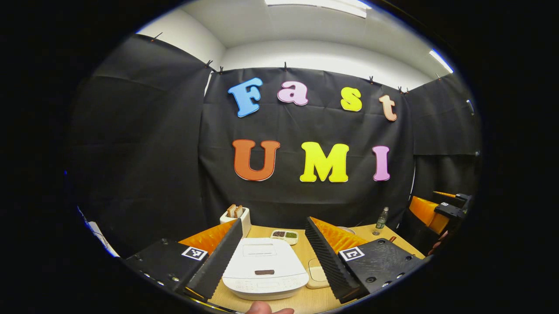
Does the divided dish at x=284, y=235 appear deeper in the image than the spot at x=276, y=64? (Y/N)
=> N
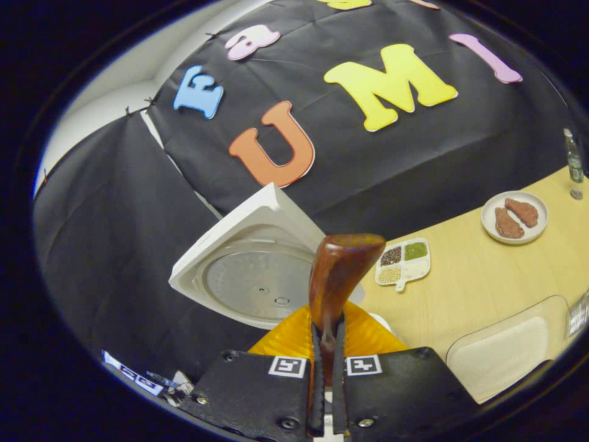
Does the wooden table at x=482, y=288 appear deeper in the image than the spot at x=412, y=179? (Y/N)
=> N
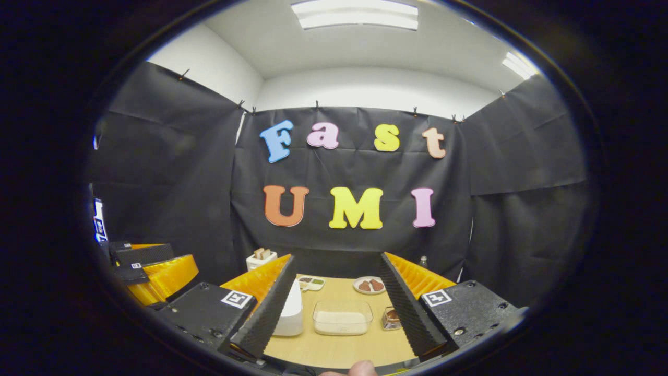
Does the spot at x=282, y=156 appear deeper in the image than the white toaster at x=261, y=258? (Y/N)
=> Y
